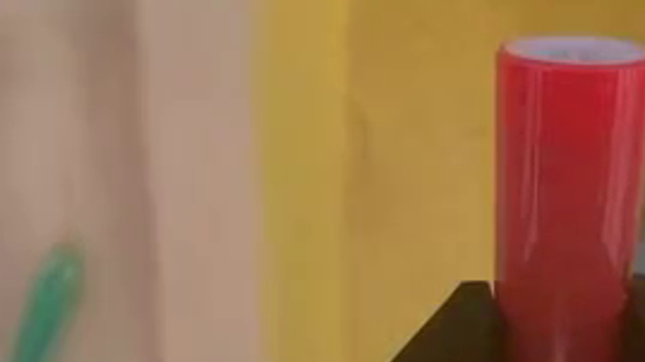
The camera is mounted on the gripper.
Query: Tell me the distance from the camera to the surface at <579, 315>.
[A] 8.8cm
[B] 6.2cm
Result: A
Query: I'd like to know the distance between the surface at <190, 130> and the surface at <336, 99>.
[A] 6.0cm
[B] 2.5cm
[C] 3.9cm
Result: C
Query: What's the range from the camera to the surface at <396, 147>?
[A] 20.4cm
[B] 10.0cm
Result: A
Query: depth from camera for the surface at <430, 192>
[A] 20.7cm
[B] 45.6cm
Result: A
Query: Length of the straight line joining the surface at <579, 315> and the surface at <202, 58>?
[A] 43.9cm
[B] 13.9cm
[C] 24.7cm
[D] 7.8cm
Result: B
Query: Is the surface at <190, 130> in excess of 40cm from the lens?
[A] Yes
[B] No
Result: B
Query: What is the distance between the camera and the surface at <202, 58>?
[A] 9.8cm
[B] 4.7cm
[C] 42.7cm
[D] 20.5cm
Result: D
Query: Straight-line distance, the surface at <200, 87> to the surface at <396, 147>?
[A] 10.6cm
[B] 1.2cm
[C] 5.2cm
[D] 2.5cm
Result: C
